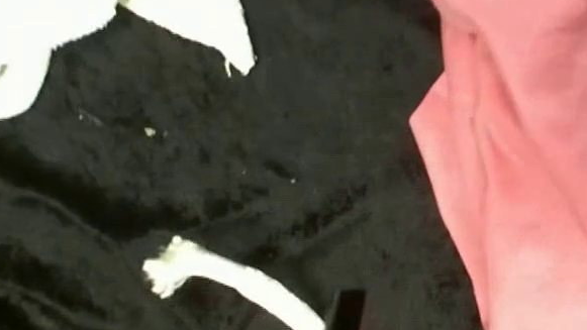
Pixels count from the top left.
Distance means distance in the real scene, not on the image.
I'm wondering how far pixel (111, 197) is from pixel (297, 282). A rough figure will do. Answer: About 10 cm.
I'm wondering how far pixel (124, 95) is from pixel (433, 22). A rough figure will do. Answer: About 16 cm.
I'm wondering how far pixel (35, 313) is from pixel (392, 116). A rough figure will do. Answer: About 23 cm.
How far from the camera would you say pixel (297, 282) is? A rough figure will do. Answer: About 40 cm.
